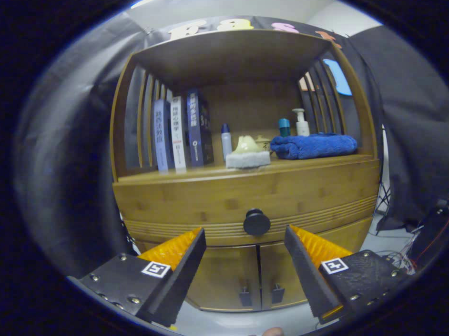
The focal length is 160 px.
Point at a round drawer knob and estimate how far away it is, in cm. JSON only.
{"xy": [257, 224], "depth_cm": 21.1}
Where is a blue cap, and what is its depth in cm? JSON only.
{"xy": [282, 122], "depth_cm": 48.1}
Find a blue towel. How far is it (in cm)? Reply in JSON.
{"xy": [319, 144], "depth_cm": 28.5}
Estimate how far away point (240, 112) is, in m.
0.548
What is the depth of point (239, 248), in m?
0.241
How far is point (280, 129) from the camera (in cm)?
49.2
